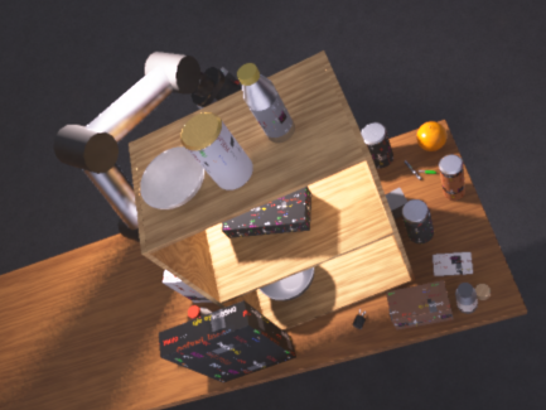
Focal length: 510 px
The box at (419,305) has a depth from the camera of 42.4 inches.
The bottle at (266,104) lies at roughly 29.6 inches from the camera.
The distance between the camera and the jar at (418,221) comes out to 44.4 inches.
